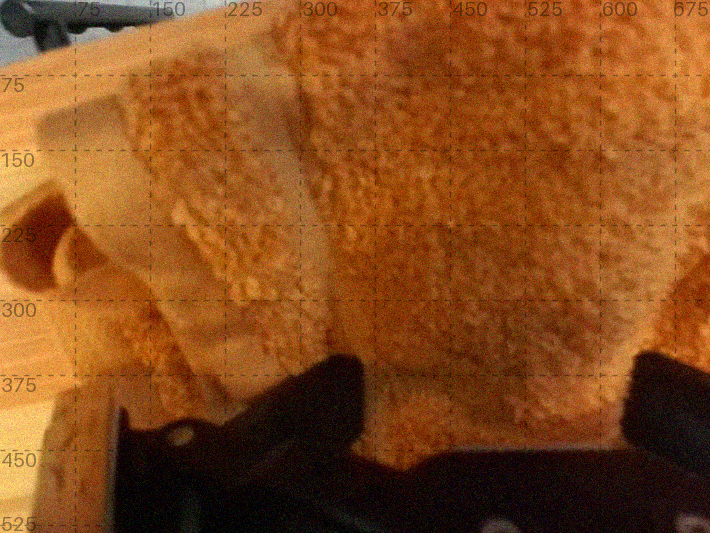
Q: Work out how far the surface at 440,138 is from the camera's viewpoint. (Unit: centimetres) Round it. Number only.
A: 11
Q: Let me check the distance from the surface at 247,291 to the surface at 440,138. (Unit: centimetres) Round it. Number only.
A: 5
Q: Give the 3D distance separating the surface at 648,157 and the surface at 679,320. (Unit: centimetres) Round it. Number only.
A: 5
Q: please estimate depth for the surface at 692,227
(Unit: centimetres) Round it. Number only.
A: 12
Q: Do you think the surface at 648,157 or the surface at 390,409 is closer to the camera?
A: surface at 648,157
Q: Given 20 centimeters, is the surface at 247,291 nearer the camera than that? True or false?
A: true
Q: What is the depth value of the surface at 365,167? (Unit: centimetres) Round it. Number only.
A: 12
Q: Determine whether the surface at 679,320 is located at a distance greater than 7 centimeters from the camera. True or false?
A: true
